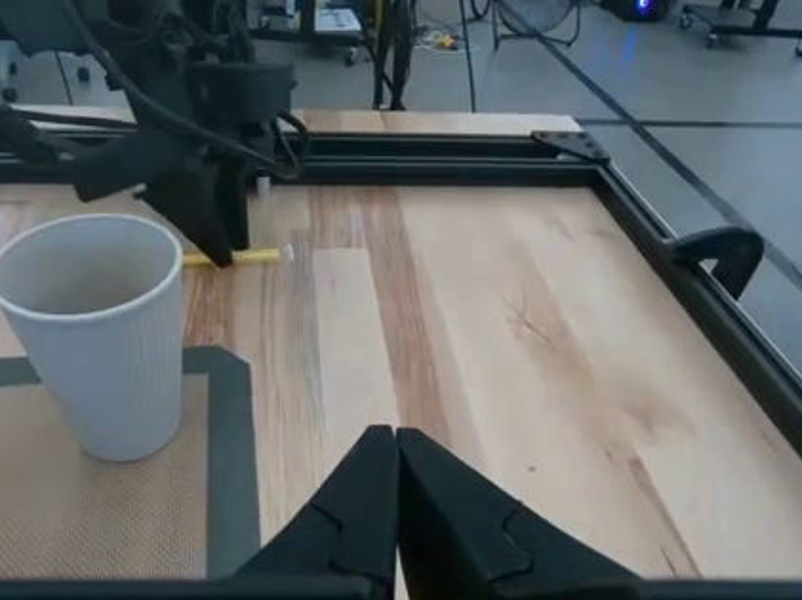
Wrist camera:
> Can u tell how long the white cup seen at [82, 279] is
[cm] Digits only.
11.5
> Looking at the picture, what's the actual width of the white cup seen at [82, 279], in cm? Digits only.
6.9
